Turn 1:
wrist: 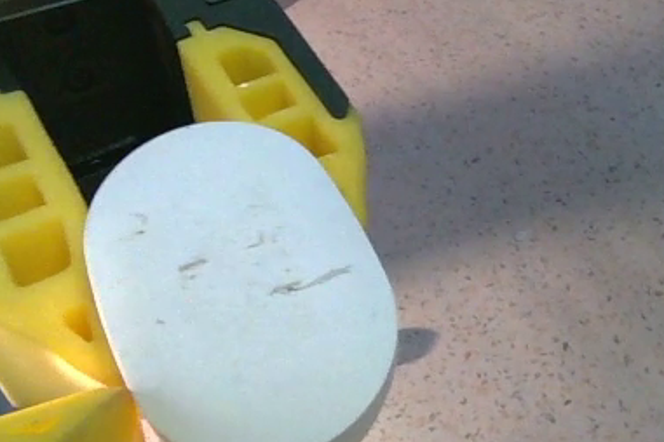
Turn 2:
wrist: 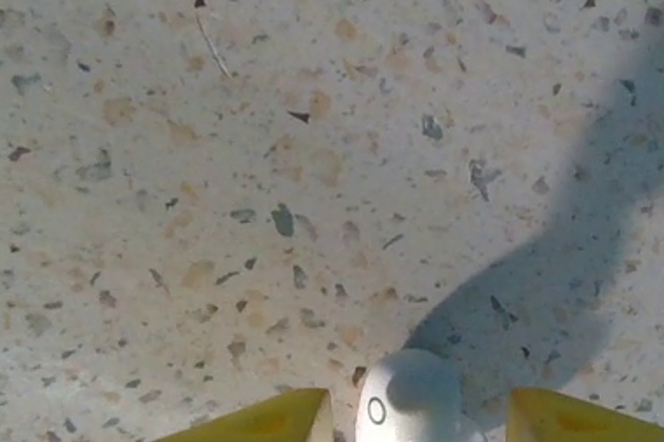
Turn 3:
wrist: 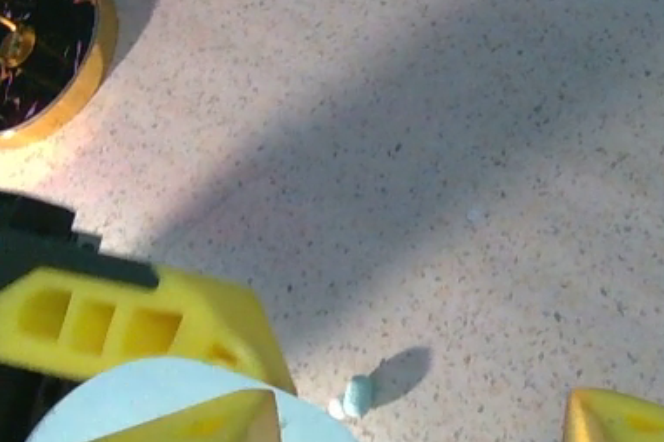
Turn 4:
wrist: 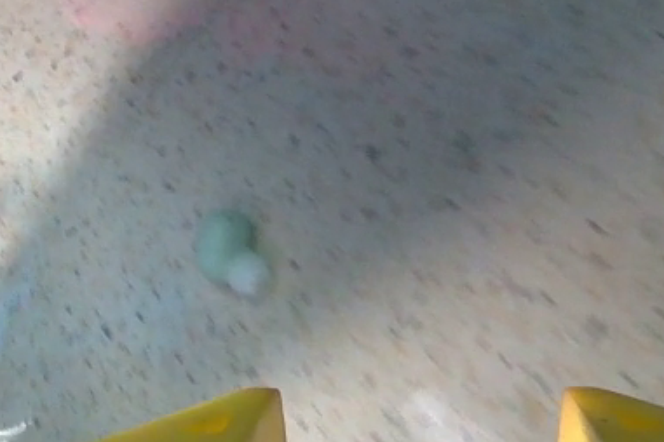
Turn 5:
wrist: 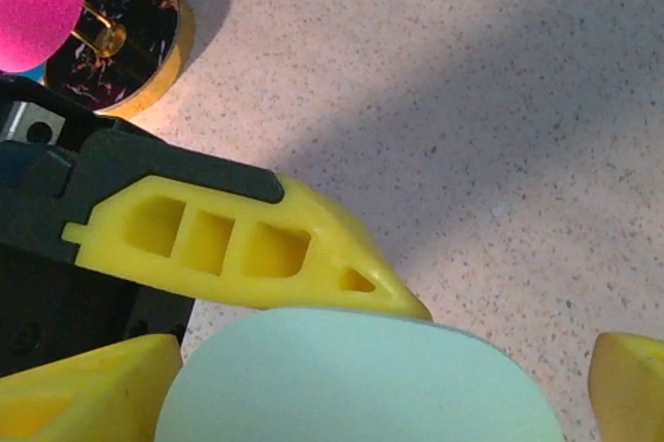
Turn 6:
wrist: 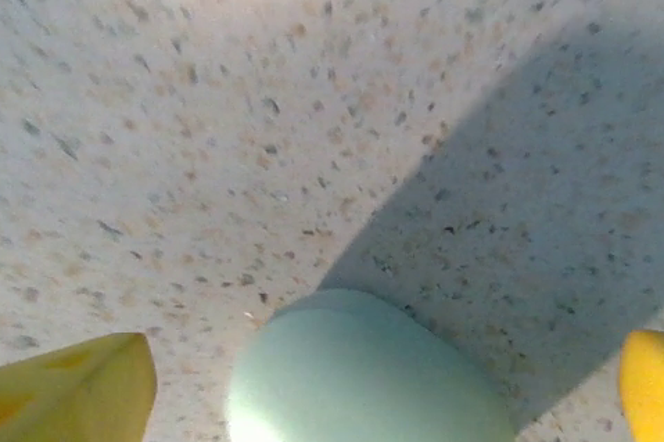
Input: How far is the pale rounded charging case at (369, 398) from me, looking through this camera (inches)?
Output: 3.8 inches
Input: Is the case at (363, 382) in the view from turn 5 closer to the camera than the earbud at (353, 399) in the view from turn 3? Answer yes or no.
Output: Yes
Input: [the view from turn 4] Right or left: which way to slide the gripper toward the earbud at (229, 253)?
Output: Left
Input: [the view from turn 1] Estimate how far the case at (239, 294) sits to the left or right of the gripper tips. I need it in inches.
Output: Left: 1.0 inches
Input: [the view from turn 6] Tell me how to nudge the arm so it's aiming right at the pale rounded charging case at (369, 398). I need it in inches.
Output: Left: 0.1 inches, down: 0.3 inches
